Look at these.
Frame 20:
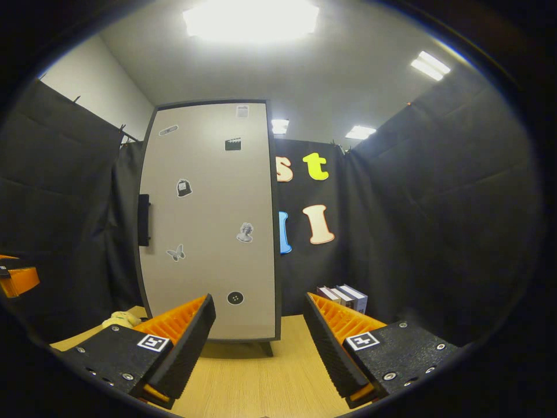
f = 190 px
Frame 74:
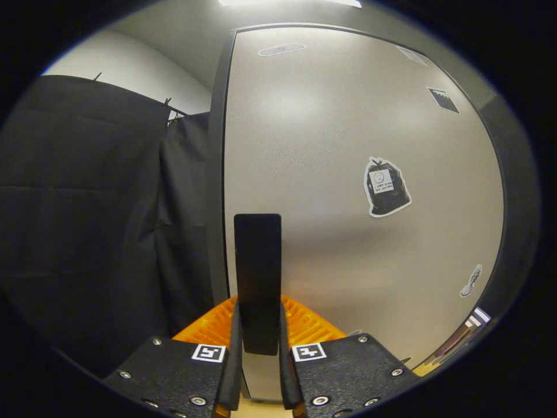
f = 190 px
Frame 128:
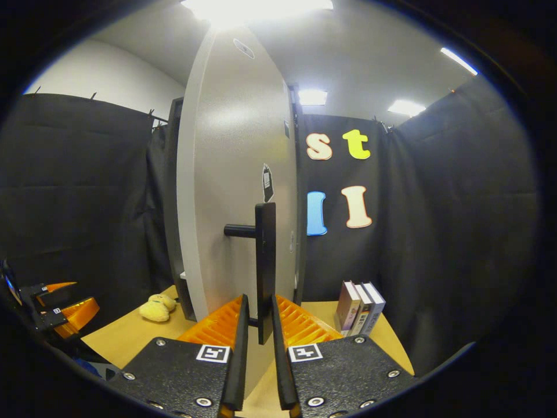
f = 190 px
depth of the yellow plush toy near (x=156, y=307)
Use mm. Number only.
548
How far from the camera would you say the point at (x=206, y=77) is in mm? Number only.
107
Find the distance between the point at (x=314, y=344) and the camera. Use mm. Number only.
64
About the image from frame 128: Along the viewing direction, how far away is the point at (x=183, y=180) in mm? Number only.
111
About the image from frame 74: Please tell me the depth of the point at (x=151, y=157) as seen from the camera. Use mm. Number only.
394
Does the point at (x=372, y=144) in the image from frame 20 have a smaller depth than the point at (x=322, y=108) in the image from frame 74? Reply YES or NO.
NO
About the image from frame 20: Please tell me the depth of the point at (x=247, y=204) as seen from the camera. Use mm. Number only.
436
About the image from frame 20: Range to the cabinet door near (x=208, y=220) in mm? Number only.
417
